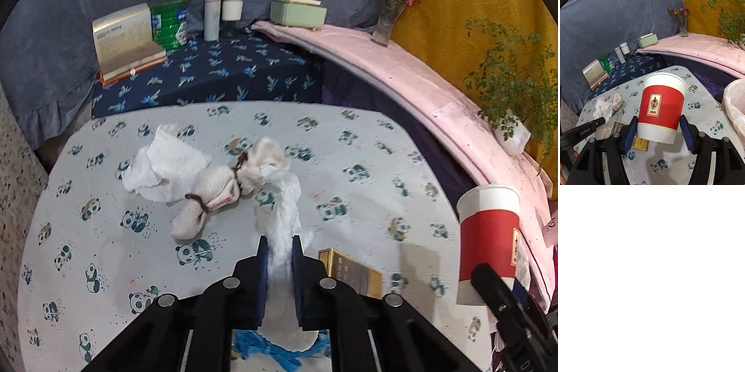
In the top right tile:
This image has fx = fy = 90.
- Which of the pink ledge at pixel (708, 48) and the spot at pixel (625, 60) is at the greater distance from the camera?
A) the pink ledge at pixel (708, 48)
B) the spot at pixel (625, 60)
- B) the spot at pixel (625, 60)
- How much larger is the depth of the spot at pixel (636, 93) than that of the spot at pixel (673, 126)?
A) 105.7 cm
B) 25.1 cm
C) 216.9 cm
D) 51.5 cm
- B) 25.1 cm
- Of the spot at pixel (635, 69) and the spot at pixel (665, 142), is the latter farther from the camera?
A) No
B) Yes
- A) No
